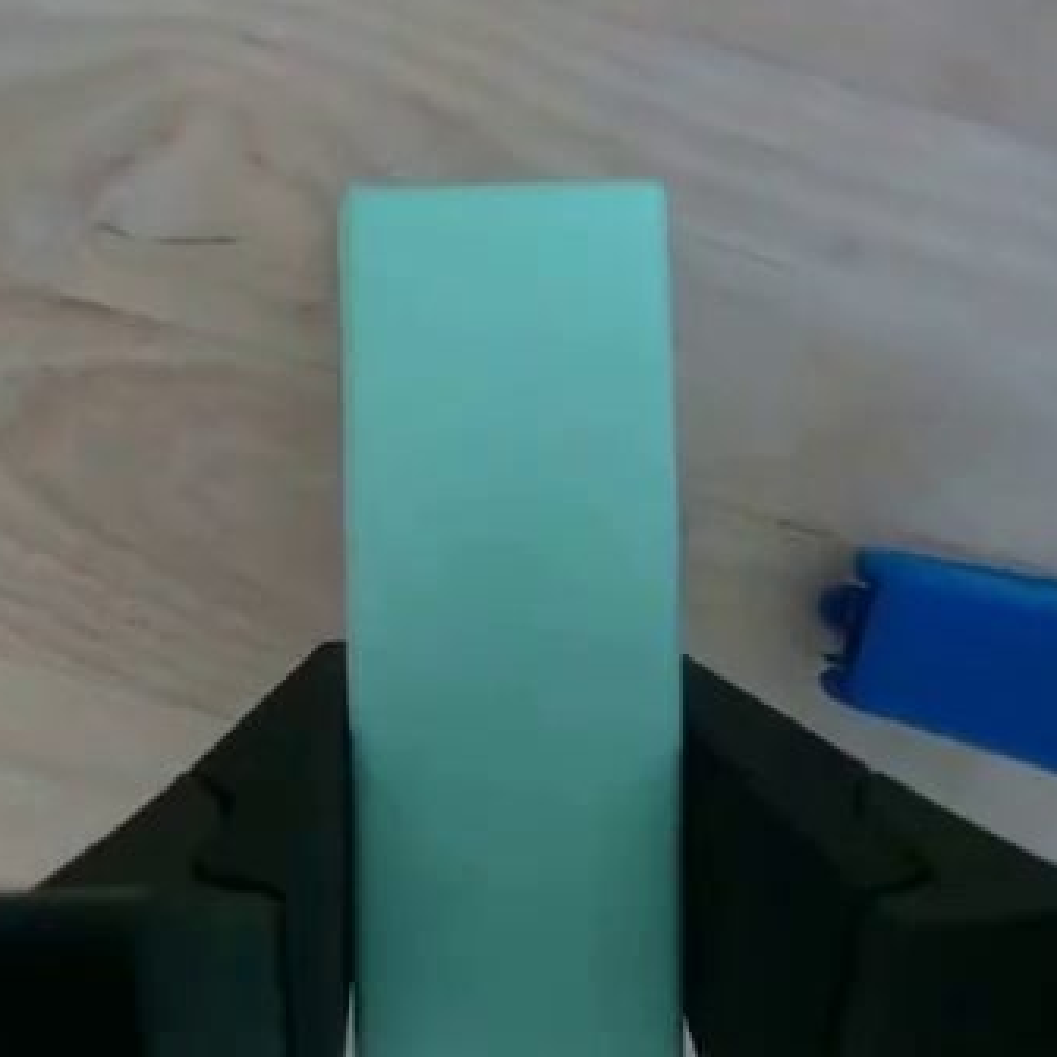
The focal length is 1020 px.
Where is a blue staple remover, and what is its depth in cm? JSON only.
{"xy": [1045, 671], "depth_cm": 11.1}
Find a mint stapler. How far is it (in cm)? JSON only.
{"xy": [511, 523], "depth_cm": 9.2}
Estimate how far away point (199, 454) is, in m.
0.133
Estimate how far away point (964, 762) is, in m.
0.132
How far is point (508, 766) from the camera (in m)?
0.090
